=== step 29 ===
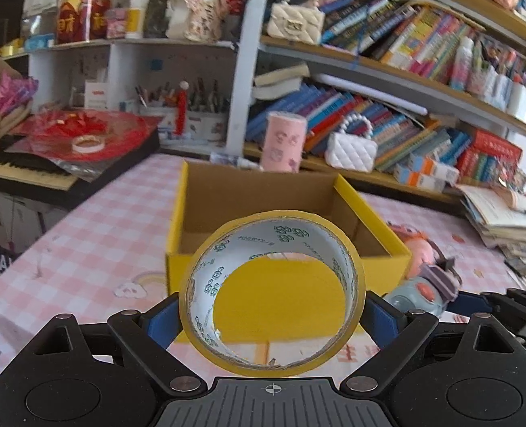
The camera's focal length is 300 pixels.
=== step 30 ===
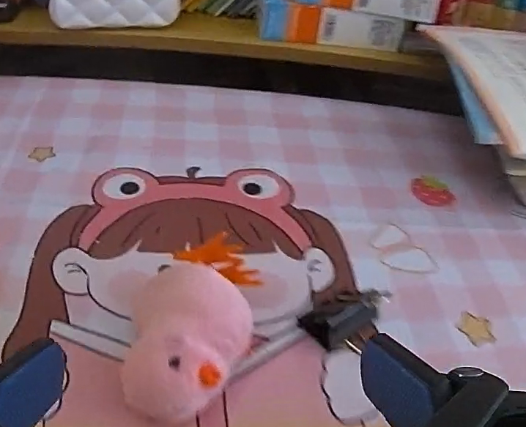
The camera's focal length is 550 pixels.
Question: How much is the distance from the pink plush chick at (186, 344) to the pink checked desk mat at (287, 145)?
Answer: roughly 0.250 metres

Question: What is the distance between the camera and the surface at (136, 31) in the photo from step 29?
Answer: roughly 0.682 metres

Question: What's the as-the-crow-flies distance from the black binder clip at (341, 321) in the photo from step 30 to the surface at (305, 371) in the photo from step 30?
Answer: roughly 0.033 metres

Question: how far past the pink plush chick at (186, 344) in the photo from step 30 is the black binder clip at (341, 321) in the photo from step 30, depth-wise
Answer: roughly 0.061 metres

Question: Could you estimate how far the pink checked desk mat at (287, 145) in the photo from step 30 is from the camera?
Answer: roughly 0.445 metres

